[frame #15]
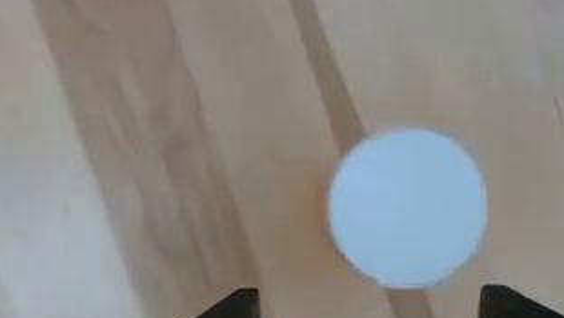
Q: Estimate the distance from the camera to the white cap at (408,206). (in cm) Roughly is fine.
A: ~16 cm
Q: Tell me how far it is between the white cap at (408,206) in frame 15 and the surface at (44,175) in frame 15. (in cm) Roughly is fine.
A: ~14 cm
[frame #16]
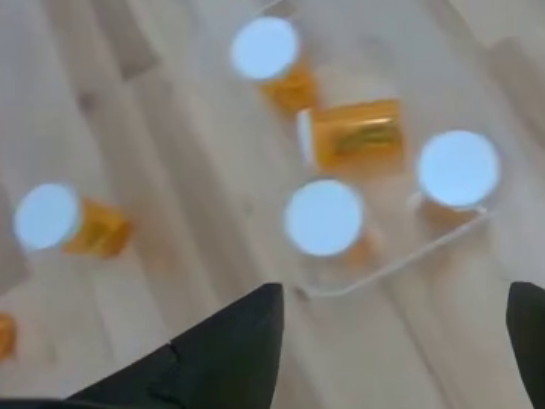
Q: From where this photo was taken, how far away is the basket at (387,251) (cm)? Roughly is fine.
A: ~33 cm
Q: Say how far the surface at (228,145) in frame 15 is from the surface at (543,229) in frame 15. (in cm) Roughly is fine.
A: ~13 cm
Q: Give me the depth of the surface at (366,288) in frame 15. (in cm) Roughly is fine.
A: ~23 cm
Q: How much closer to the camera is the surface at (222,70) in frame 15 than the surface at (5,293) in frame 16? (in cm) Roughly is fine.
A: 20 cm
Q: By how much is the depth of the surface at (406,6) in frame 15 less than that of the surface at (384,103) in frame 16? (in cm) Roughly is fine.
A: 9 cm
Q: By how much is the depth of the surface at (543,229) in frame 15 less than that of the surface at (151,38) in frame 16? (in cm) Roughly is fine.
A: 21 cm
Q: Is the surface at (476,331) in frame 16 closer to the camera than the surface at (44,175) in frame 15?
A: No
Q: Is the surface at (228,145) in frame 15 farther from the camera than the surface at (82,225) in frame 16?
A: No
